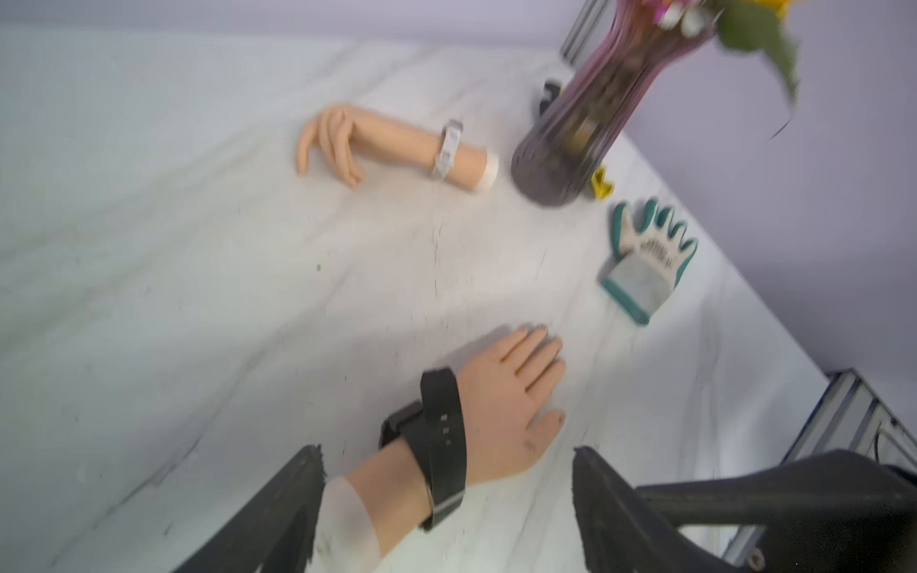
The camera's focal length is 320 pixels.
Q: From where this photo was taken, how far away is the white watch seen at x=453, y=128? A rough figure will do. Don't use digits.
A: Thirty-four centimetres
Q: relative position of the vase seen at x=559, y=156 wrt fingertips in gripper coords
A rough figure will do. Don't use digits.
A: Thirteen centimetres to the right; four centimetres up; thirty-six centimetres forward
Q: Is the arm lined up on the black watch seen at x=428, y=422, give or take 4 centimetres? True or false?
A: False
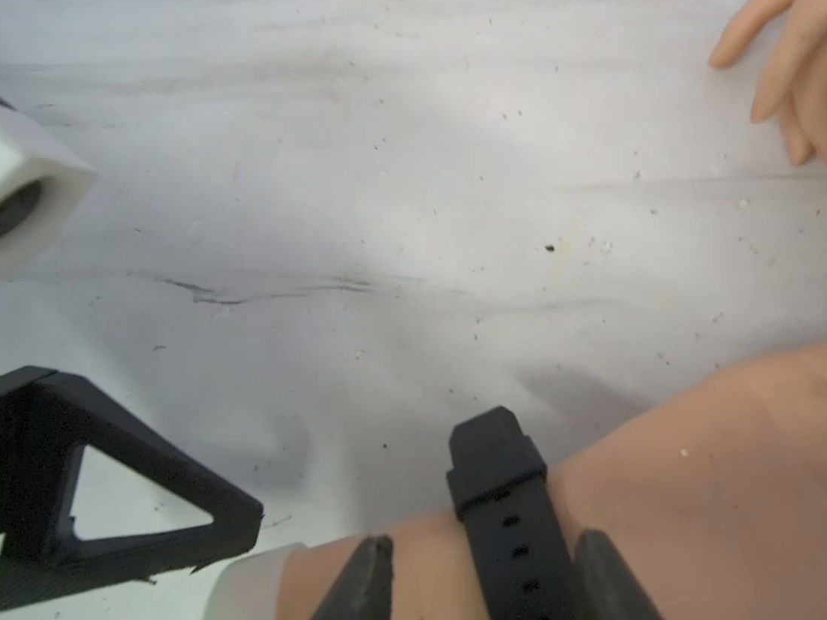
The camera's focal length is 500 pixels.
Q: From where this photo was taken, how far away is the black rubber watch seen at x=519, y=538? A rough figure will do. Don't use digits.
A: Twelve centimetres
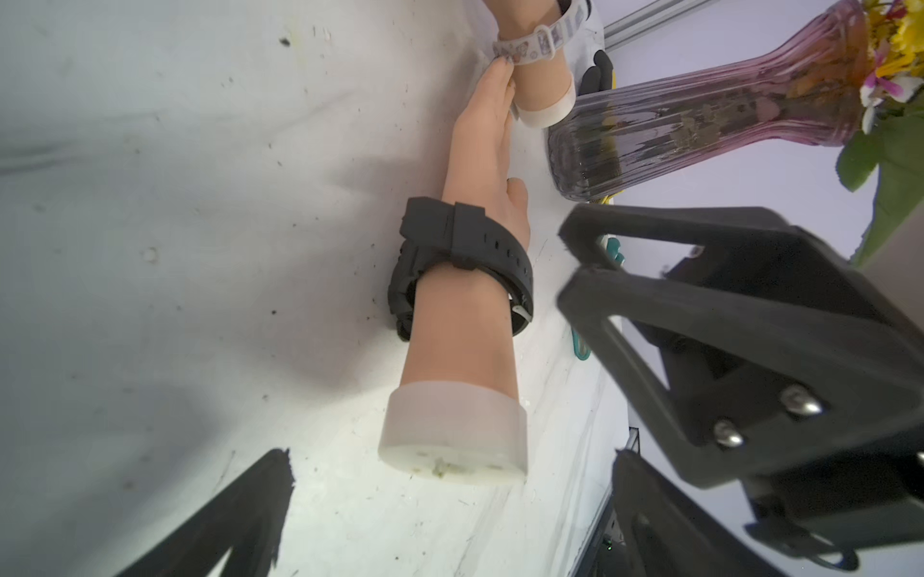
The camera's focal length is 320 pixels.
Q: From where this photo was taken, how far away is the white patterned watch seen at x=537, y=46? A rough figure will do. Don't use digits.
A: Twenty-one centimetres
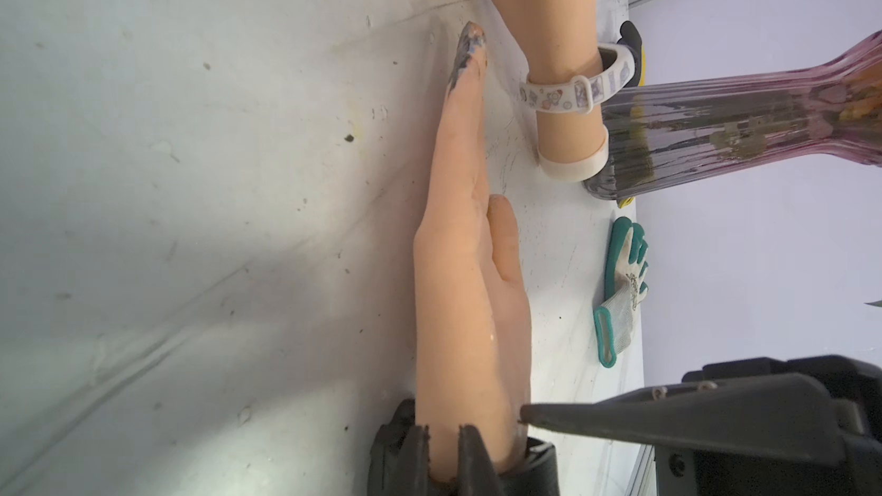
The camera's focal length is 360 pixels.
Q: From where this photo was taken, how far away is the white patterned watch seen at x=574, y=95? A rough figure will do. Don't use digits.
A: Twenty centimetres
